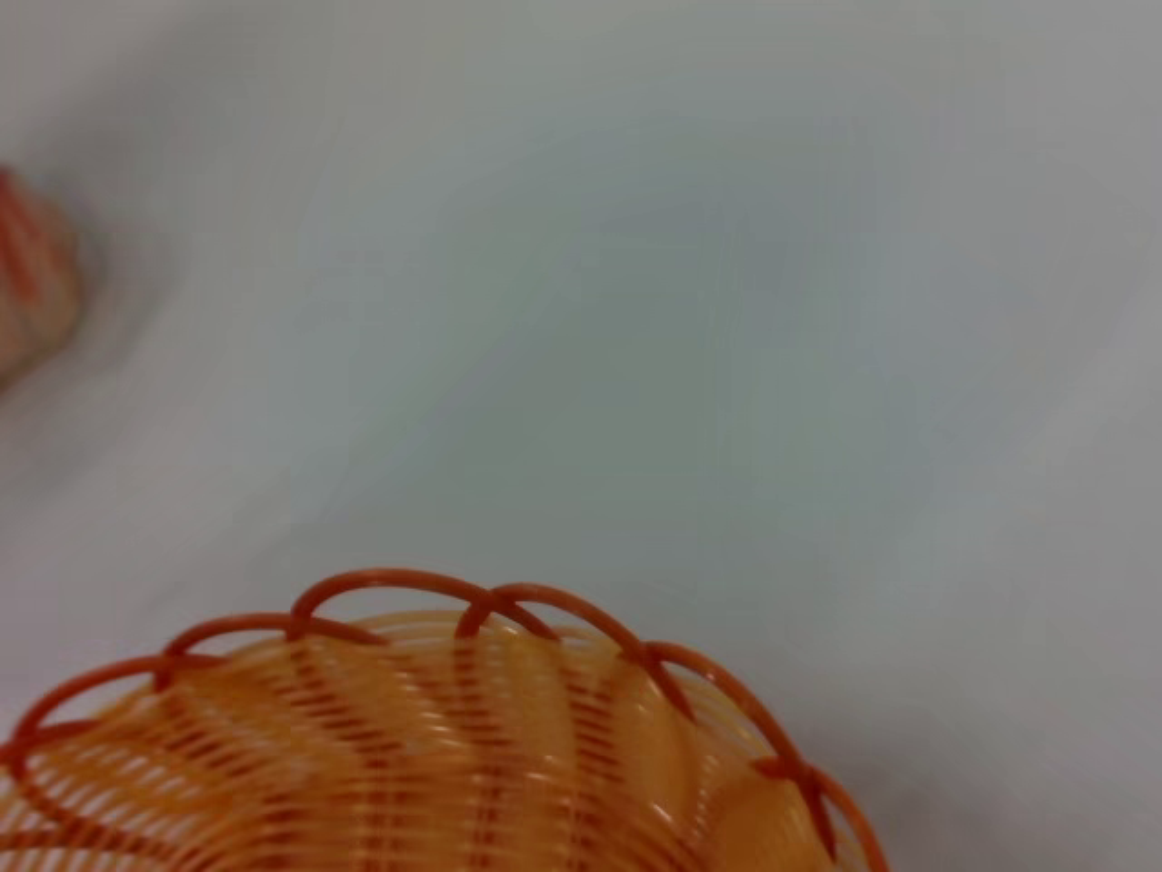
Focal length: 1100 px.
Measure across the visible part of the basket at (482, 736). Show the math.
Physical size ≈ 16.9 cm
Opposite edges: (20, 720), (774, 720)
Size in the image = 774 - 20 = 754 px
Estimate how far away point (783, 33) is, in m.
0.323
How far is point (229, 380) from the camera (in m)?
0.300
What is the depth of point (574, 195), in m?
0.308
